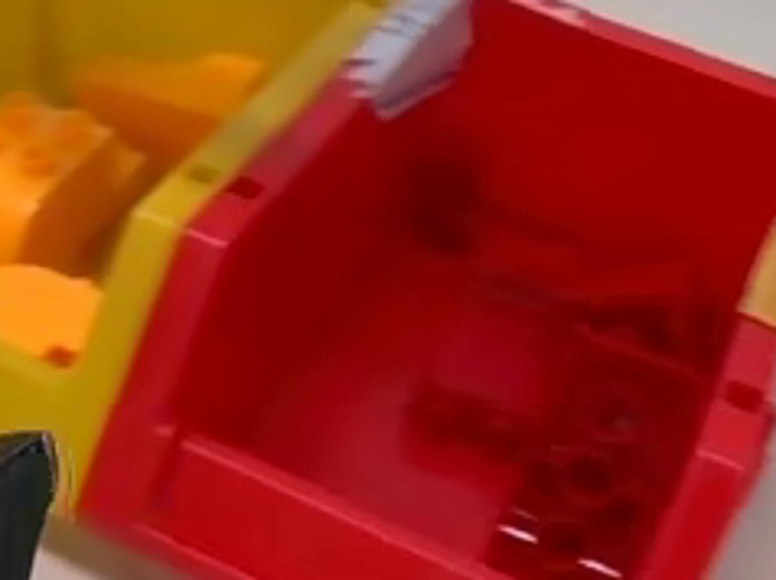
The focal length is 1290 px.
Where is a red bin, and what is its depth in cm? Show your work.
Location: (376, 539)
Edge pixels: (207, 207), (760, 457)
Apparent span = sqrt((760 - 207)^2 + (457 - 207)^2) = 607 px
True span ≈ 11.2 cm
Distance from the camera = focal length * true span / apparent span = 1290 * 11.2 / 607 = 23.8 cm
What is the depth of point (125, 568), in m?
0.280
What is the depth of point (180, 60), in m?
0.371
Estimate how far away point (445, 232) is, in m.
0.361
